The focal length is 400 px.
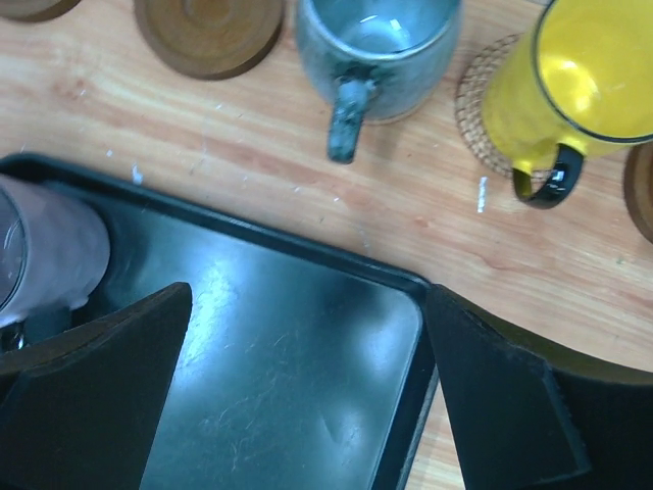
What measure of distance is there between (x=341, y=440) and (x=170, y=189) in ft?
0.72

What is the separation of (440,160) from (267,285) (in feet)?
0.50

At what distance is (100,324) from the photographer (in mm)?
101

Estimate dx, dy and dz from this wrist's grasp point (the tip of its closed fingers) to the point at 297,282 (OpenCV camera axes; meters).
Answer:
(-0.012, 0.009, 0.137)

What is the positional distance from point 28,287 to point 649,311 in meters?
0.40

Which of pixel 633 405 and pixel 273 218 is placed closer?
pixel 633 405

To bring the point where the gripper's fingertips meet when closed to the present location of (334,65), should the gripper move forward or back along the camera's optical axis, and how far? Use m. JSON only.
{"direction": "forward", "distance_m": 0.057}

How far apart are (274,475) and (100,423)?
0.23 meters

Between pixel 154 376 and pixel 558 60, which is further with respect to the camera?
pixel 558 60

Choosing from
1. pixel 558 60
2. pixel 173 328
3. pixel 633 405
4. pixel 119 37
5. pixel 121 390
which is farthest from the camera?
pixel 119 37

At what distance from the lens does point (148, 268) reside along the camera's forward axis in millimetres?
291

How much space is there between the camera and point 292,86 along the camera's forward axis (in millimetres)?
290

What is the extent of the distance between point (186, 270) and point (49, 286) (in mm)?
85

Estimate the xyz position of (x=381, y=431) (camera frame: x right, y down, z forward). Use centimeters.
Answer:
(4.1, 13.4, 28.1)

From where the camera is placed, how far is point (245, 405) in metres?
0.28

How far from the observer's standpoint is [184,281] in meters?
0.29

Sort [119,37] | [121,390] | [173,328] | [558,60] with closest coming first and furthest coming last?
[121,390] < [173,328] < [558,60] < [119,37]

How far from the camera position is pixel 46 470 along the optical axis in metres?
0.07

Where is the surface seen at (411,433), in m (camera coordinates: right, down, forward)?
(0.058, 0.125, 0.259)

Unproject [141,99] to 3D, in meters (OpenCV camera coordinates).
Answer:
(-0.136, -0.107, 0.294)

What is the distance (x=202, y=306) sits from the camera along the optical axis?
28.9 centimetres

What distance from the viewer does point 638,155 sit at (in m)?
0.27

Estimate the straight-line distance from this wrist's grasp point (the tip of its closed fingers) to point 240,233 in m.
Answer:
0.14

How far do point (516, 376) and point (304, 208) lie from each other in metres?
0.22

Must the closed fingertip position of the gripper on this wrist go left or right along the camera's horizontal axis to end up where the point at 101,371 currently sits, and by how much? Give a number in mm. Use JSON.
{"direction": "left", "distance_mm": 45}

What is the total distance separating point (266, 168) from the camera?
11.40 inches

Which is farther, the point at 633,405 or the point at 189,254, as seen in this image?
the point at 189,254
